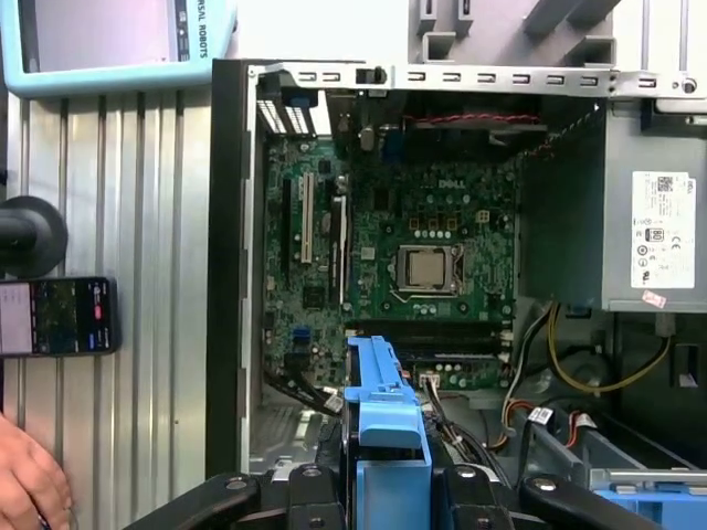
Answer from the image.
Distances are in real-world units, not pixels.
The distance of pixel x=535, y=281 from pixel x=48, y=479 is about fifty-one centimetres.
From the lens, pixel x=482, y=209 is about forty-three centimetres away.
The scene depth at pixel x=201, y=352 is forty-five centimetres.
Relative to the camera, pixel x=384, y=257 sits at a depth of forty-three centimetres.
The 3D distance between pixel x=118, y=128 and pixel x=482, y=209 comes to thirty-eight centimetres.
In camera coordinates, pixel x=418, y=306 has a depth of forty-three centimetres.
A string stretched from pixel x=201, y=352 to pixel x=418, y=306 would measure twenty-two centimetres.
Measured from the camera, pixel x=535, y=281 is forty centimetres away.
